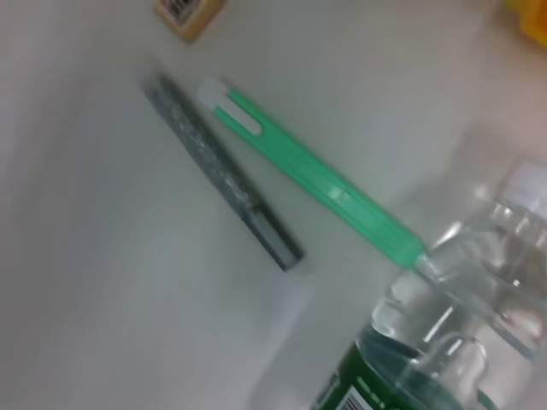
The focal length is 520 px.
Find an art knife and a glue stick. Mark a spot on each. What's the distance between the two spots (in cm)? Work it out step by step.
Art knife: at (316, 184), depth ≈ 22.8 cm
Glue stick: at (221, 184), depth ≈ 23.8 cm
Gap across the image ≈ 4.3 cm
Depth gap = 23.8 − 22.8 = 1.0 cm
Straight-line distance = √(gap across the image² + depth gap²) = √(4.3² + 1.0²) = 4.4 cm
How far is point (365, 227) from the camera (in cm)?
22.2
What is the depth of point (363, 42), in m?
0.229
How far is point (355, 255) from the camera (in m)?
0.230
